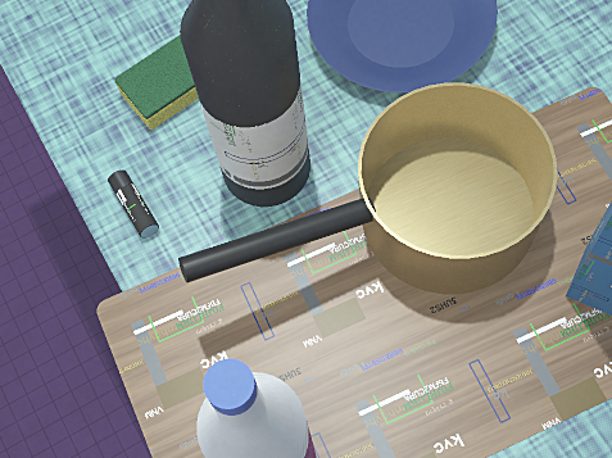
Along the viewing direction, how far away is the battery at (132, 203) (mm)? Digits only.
918

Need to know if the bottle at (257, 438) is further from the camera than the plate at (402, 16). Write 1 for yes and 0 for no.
0

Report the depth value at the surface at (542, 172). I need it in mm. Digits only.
863

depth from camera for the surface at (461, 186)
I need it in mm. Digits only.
921

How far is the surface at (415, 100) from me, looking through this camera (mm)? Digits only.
872

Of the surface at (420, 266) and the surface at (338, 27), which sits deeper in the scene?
surface at (338, 27)

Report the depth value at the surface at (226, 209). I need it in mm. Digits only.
932

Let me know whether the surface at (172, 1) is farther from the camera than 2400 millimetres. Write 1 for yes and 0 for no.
0

